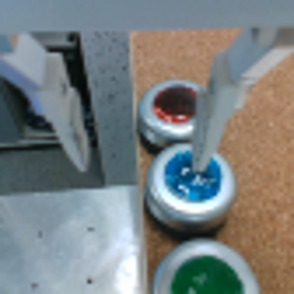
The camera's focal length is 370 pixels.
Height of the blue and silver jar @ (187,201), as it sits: 0.044 m.
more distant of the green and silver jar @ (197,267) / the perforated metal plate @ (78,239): The perforated metal plate.
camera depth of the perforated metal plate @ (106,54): 1.099 m.
